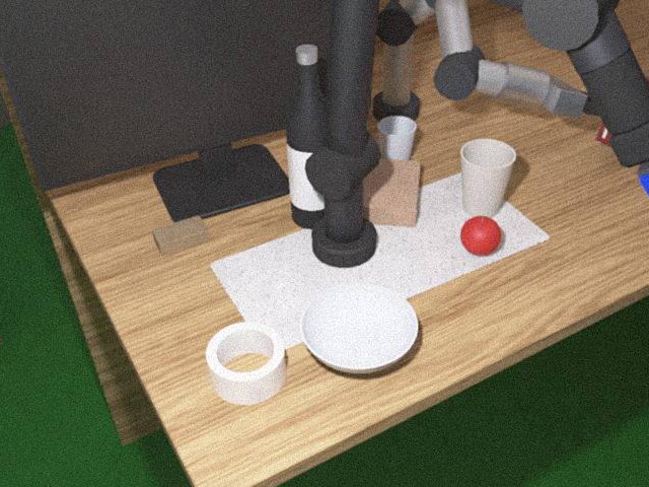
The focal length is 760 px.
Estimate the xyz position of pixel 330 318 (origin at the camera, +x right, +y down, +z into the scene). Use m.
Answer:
(0.008, 0.105, 1.071)

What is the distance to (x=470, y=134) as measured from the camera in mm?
1451

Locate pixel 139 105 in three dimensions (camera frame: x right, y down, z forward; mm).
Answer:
(-291, -217, 1188)

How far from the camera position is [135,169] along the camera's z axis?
139.2 centimetres

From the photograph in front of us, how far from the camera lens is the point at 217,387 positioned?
0.98m

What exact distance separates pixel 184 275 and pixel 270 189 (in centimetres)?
24.0

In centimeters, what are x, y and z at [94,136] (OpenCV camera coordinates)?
(-36.1, -16.8, 118.8)

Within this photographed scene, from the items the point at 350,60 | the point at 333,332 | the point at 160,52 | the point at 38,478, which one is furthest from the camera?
the point at 38,478

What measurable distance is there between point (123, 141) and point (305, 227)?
32.5 cm

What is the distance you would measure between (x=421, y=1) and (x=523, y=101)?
25.0 centimetres

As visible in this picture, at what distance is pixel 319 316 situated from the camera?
1063mm

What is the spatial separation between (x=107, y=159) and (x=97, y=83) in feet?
0.44

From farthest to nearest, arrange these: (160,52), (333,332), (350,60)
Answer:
(160,52), (333,332), (350,60)

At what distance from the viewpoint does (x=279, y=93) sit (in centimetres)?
128.4

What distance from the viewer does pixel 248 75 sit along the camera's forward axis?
1239mm

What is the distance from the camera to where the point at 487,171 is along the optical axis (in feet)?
3.87

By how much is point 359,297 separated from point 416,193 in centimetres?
25.3

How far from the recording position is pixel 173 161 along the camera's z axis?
140.9 cm

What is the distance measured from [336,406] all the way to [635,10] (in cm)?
138.7

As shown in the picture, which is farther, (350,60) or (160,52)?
(160,52)

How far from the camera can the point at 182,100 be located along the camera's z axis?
1215 mm
